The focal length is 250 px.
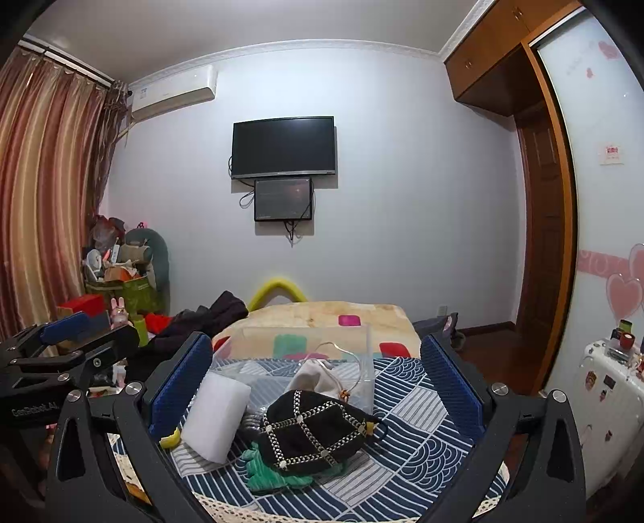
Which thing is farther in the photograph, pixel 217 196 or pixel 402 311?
pixel 217 196

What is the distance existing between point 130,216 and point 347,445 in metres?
2.256

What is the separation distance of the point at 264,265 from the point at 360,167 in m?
0.958

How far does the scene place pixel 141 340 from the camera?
93.5cm

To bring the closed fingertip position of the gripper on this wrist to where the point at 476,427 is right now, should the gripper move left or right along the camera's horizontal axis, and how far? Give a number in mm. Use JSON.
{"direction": "right", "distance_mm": 53}

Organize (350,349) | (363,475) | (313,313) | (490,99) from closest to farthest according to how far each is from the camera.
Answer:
(363,475) → (350,349) → (313,313) → (490,99)

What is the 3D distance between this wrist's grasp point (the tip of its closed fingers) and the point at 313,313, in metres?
0.851

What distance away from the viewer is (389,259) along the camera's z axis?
1712 millimetres

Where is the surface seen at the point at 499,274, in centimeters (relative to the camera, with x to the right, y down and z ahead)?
(158.3, 5.6, 171.8)

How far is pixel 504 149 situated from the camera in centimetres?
153.7

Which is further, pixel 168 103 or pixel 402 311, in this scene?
pixel 168 103

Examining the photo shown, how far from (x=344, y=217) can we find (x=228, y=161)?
36.78 inches

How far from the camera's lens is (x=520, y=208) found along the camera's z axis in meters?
1.612

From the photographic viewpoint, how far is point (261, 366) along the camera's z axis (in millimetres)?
450

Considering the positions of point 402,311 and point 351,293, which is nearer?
point 402,311

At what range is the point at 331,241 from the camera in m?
1.696

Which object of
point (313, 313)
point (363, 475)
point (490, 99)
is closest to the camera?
point (363, 475)

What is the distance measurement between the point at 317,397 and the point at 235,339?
0.828 feet

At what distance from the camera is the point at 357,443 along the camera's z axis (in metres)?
0.215

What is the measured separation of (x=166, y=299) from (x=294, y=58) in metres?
2.205

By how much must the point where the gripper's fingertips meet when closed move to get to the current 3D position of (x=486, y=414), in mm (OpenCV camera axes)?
(56, 13, -72)

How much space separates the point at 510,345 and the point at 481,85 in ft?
6.762

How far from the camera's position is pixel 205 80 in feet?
4.478

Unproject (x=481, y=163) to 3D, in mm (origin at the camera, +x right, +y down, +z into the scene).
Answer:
(1353, -847, 1572)

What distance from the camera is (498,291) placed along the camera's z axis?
1746mm

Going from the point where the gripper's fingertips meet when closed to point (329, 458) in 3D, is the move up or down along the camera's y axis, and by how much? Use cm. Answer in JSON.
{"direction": "down", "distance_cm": 16.3}

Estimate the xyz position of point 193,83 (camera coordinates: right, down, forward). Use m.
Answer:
(-0.948, -1.434, 1.366)
